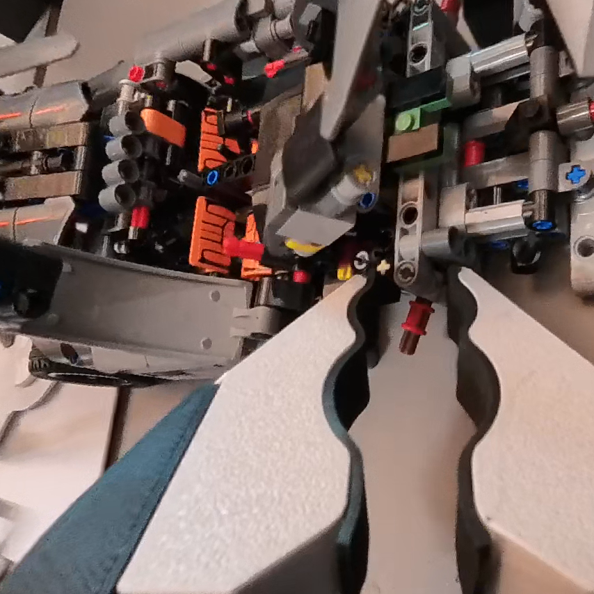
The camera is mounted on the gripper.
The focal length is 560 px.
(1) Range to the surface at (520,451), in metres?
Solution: 0.074 m
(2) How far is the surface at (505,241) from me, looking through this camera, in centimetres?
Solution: 13.7 cm
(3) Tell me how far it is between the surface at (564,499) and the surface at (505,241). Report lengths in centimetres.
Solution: 8.4 cm
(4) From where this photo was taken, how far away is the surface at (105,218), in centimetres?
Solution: 19.2 cm
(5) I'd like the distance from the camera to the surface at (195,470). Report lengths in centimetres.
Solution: 8.1 cm
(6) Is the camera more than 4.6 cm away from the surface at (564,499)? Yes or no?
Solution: yes
